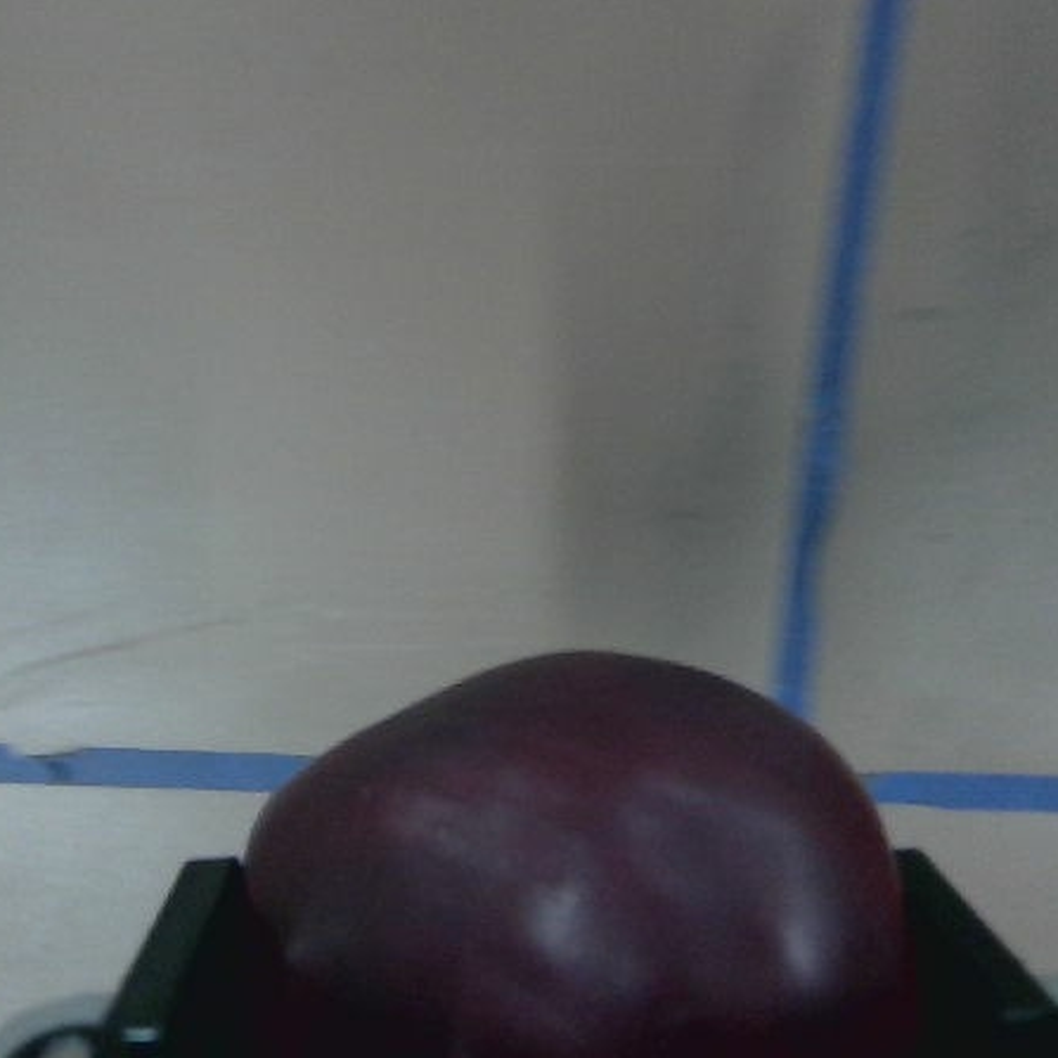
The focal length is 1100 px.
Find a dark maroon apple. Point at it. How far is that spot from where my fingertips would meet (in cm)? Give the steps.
Where the fingertips would meet: at (547, 886), depth ≈ 16.0 cm
Dark maroon apple: at (590, 855), depth ≈ 12.2 cm
Ahead = object depth - fingertip depth = 12.2 - 16.0 = -3.8 cm
Right of the fingertips ≈ 0.2 cm
Down from the fingertips ≈ -1.7 cm
Total distance = √(ahead² + right² + down²) = √((-3.8)² + 0.2² + (-1.7)²) = 4.2 cm
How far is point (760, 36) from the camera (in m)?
0.25
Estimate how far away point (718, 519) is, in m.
0.27
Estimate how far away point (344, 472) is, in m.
0.26
